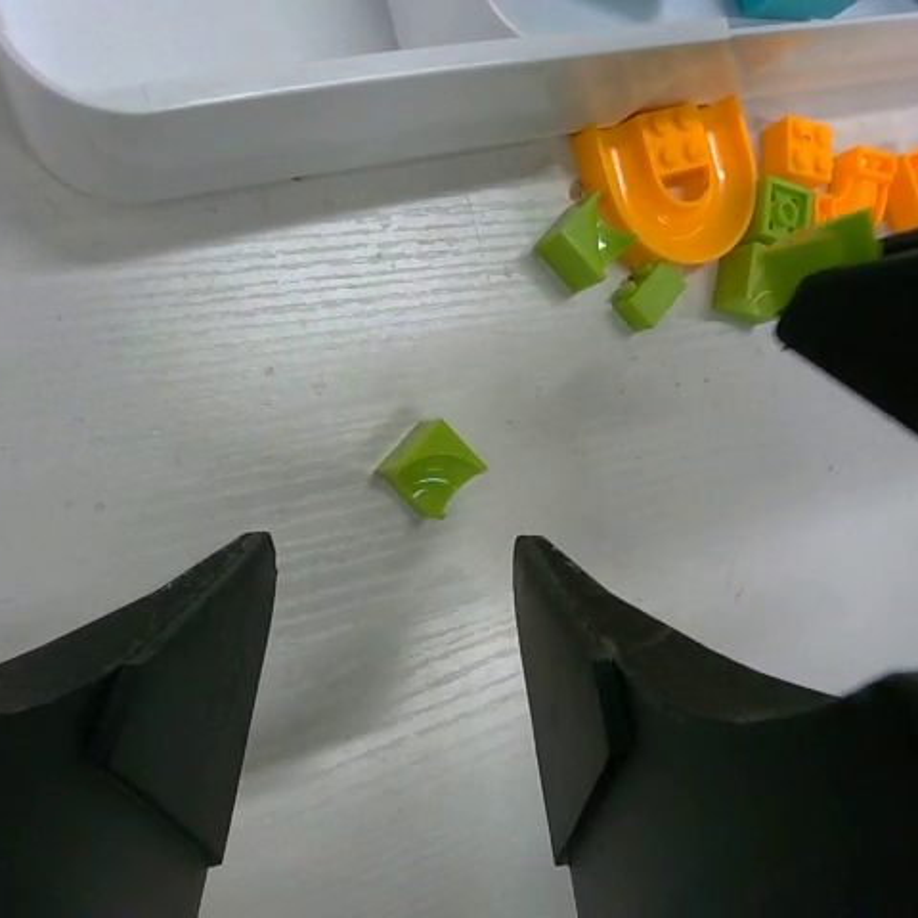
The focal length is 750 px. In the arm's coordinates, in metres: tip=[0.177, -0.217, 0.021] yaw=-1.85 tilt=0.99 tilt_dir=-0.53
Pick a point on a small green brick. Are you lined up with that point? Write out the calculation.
Small green brick: at (425, 469)
Where the gripper would land, going straight down: (377, 547)
Error right in the picture ≈ 0.008 m
Error up in the picture ≈ 0.017 m
Picture right, in the arm's axes = (cos(yaw), sin(yaw)) = (cos(-1.85), sin(-1.85)) = (-0.276, -0.961)
Picture up, in the arm's axes = (-sin(yaw), cos(yaw)) = (0.961, -0.276)
Move = error right × picture right + error up × picture up = 0.008 × (-0.276, -0.961) + 0.017 × (0.961, -0.276) = (0.014, -0.012) m
Target = tip + move = (0.177, -0.217) + (0.014, -0.012) = (0.191, -0.229) m
Length of the move = √(0.014² + (-0.012)²) = 0.018 m
Lined up (within 0.02 m)? 0.018 < 0.02, so yes
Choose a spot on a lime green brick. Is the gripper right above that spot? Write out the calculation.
Lime green brick: at (651, 291)
Where the gripper would land, going straight down: (377, 547)
Error right in the picture ≈ 0.068 m
Error up in the picture ≈ 0.062 m
Picture right, in the arm's axes = (cos(yaw), sin(yaw)) = (cos(-1.85), sin(-1.85)) = (-0.276, -0.961)
Picture up, in the arm's axes = (-sin(yaw), cos(yaw)) = (0.961, -0.276)
Move = error right × picture right + error up × picture up = 0.068 × (-0.276, -0.961) + 0.062 × (0.961, -0.276) = (0.041, -0.082) m
Target = tip + move = (0.177, -0.217) + (0.041, -0.082) = (0.218, -0.299) m
Length of the move = √(0.041² + (-0.082)²) = 0.092 m
Lined up (within 0.02 m)? 0.092 ≥ 0.02, so no
